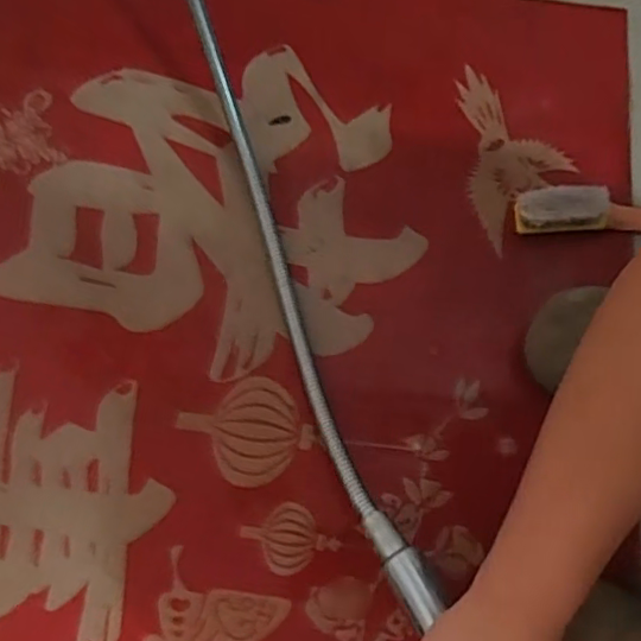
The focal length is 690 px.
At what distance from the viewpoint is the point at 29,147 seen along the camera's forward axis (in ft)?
2.031

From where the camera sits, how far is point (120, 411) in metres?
0.529

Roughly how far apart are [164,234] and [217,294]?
73 mm

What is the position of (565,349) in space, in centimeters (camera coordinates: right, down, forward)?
(18.3, 2.2, 50.8)

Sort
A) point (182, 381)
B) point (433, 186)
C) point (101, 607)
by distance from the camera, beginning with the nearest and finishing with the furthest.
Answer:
point (101, 607) → point (182, 381) → point (433, 186)

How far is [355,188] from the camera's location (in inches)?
23.77

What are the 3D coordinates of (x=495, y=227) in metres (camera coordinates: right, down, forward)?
(0.153, -0.081, 0.599)

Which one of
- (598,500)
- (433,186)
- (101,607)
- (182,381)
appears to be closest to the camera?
(598,500)

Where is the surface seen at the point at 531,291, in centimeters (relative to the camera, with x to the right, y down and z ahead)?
(17.7, -2.4, 57.5)

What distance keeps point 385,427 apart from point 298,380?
0.251 feet

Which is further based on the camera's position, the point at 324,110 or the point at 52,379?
the point at 324,110

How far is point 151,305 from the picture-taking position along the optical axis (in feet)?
1.850

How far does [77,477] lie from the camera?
51.3cm

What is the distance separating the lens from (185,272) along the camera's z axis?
573 mm

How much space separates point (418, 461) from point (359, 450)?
0.046 metres

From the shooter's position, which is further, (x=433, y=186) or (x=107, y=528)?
(x=433, y=186)

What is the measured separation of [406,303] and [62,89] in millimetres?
379

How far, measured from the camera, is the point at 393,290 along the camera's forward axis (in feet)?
1.880

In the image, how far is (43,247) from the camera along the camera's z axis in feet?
1.910

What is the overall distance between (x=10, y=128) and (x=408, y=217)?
1.186 feet

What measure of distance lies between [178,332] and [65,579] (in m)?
0.195

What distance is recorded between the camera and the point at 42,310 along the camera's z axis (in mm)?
560

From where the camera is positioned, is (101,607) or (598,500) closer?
(598,500)
